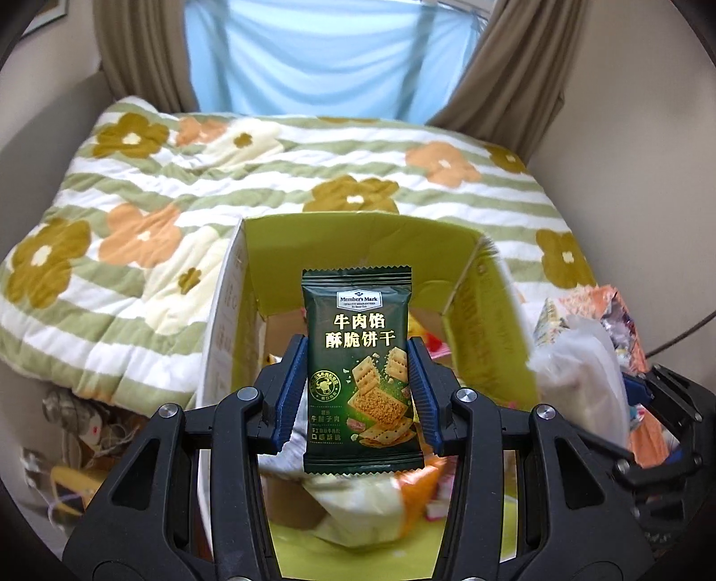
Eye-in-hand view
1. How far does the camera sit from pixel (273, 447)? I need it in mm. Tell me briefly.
Pixel (273, 447) has a depth from the camera of 64 mm.
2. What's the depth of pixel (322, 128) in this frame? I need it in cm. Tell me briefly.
The camera sees pixel (322, 128) at a depth of 105.7 cm.
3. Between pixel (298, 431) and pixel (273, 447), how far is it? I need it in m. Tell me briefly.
As the crow flies, pixel (273, 447) to pixel (298, 431) is 0.163 m.
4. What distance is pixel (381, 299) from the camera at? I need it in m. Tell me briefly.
Pixel (381, 299) has a depth from the camera of 0.121 m.
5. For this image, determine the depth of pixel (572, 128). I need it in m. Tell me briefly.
The distance from the camera to pixel (572, 128) is 0.937 m.
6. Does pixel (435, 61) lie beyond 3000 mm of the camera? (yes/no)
No
